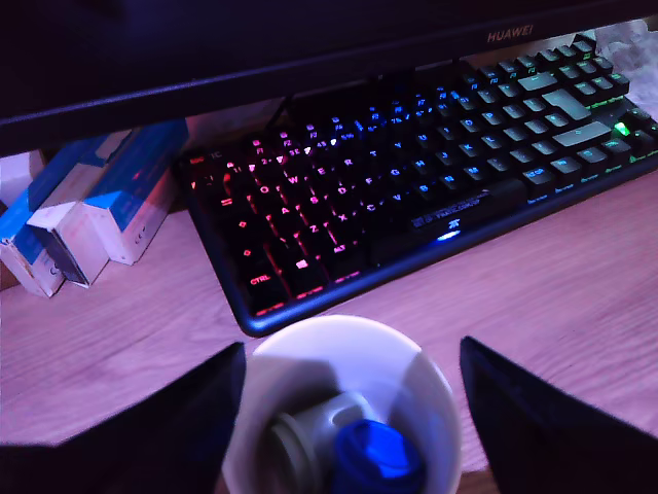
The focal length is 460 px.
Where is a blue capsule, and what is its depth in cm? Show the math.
Location: (374, 457)
Endpoints: (334, 456), (421, 456)
Span in the image = 421 - 334 = 87 px
Physical span ≈ 3.4 cm
Distance from the camera = focal length · physical span / span in the image = 460 · 3.4 / 87 = 18.0 cm
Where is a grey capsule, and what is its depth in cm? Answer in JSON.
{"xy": [304, 431], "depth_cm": 19.5}
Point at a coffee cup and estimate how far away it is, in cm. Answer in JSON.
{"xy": [432, 396], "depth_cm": 17.3}
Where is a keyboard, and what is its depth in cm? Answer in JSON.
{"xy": [432, 175], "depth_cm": 29.4}
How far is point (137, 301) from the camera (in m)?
0.278
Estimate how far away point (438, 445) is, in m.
0.172
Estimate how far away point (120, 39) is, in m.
0.180
